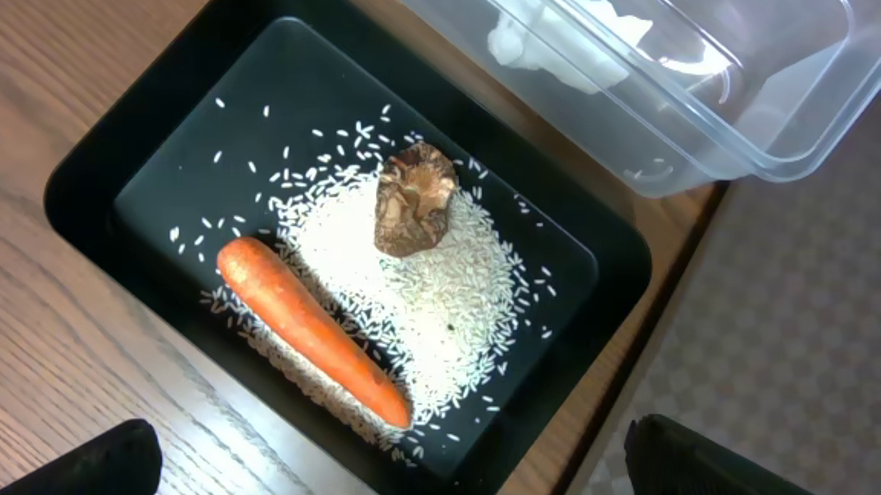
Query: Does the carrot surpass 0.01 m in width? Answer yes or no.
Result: Yes.
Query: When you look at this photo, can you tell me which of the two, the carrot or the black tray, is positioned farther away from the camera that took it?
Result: The black tray.
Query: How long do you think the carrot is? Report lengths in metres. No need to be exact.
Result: 0.13 m.
